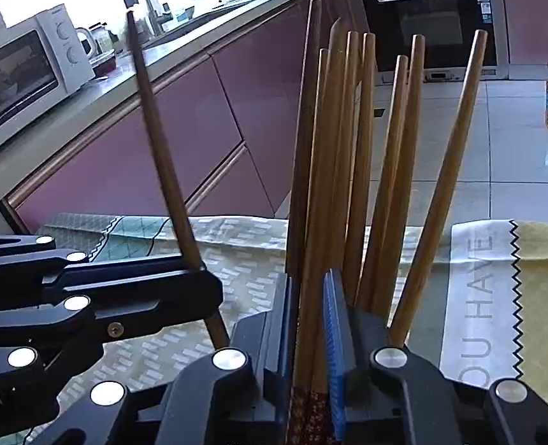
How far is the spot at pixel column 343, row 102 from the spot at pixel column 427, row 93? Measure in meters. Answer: Somewhere around 2.178 m.
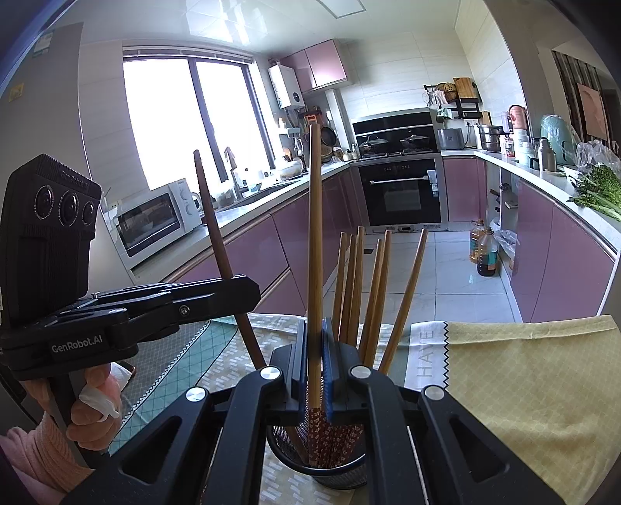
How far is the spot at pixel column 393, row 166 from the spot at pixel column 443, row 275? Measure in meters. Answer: Somewhere around 1.109 m.
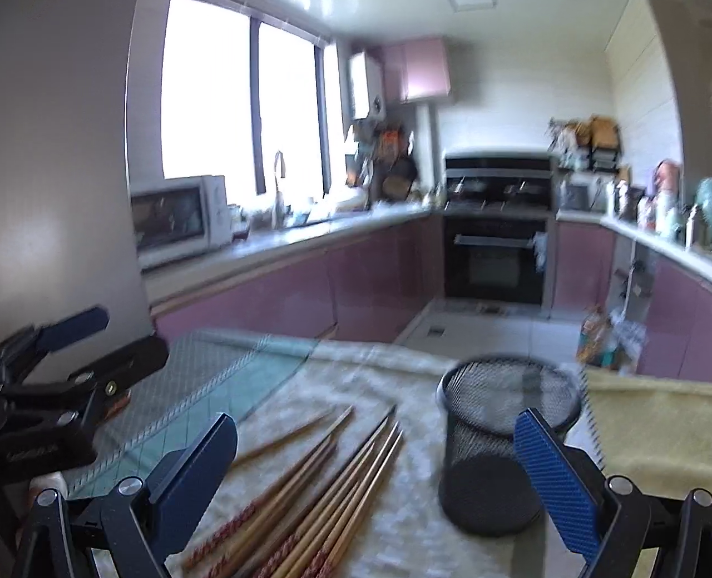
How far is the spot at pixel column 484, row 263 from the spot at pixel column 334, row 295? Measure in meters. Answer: Somewhere around 1.409 m.
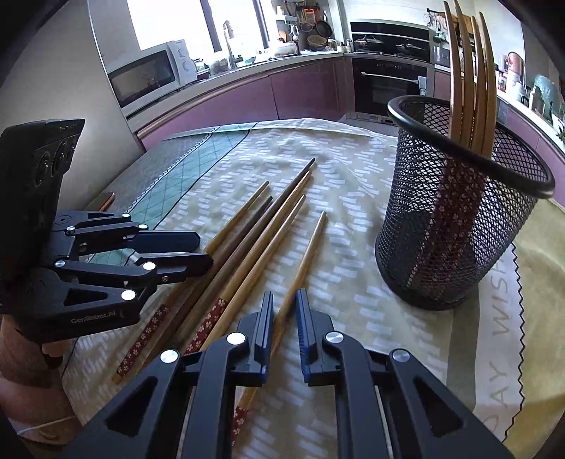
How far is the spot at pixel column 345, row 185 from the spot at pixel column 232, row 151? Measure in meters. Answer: Somewhere around 0.169 m.
